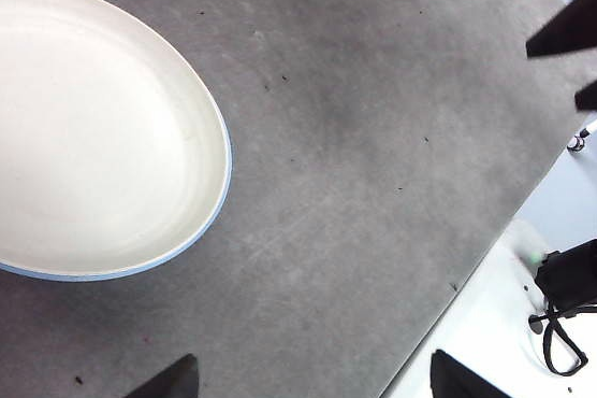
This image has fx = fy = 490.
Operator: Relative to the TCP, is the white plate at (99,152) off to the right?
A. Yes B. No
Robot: B
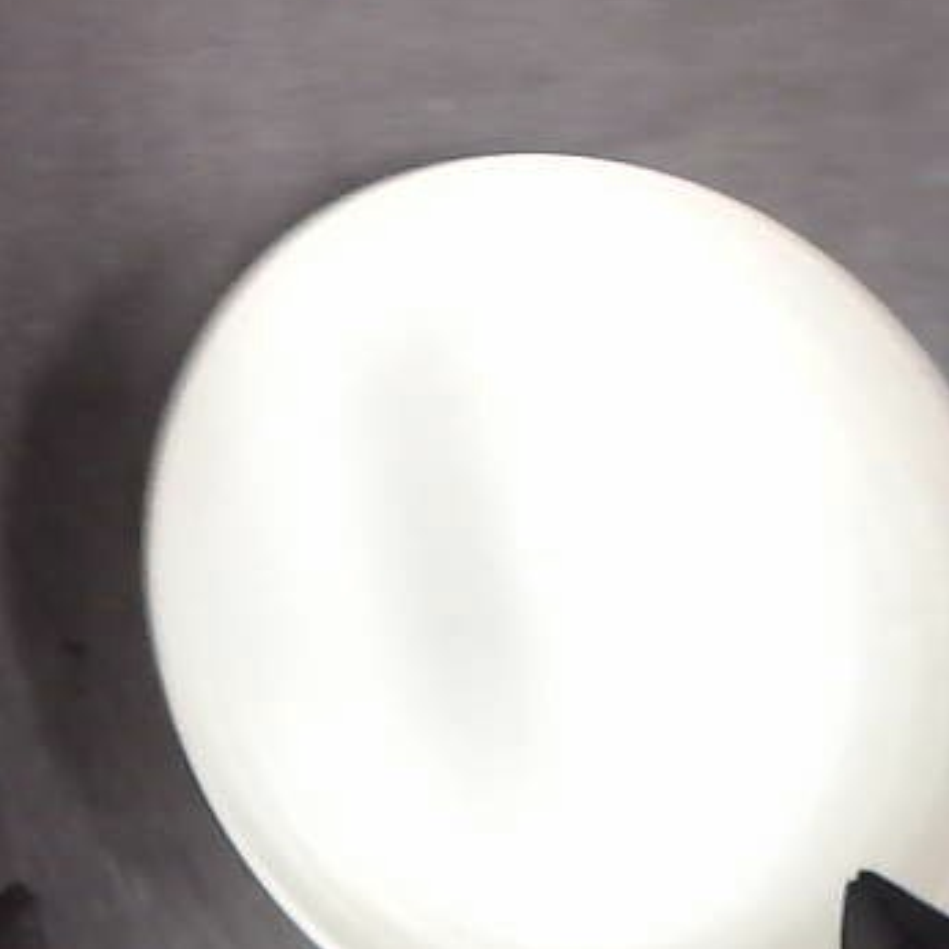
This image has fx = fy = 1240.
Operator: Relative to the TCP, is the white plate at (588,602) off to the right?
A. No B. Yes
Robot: B
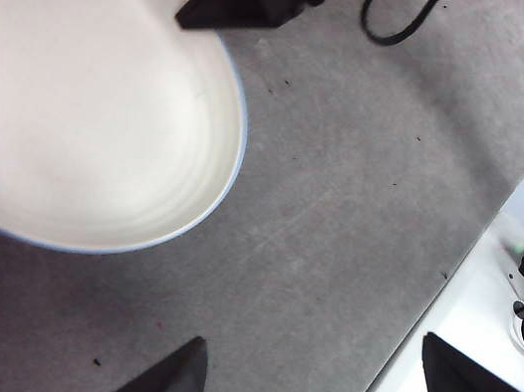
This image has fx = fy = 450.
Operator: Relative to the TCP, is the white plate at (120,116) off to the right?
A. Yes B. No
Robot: B
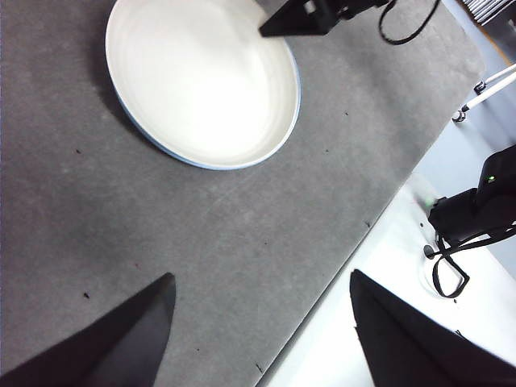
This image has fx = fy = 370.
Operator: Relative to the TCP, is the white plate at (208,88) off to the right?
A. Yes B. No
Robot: B
